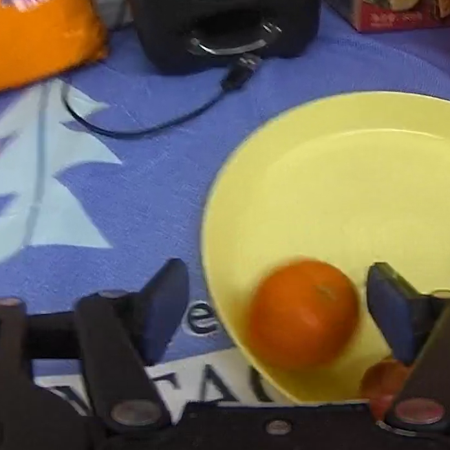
- If I want to set a napkin beside the orange at 302,313 on the side away from the small red fruit at 385,378, which side of the orange at 302,313 is that in the image, right or left?
= left
- For someone standing opposite the camera and facing it, is the orange at 302,313 to their left or right of the small red fruit at 385,378?
= right
- Is the pixel column number of the yellow plate at 388,168 lower than that of the image's centre column?
= no
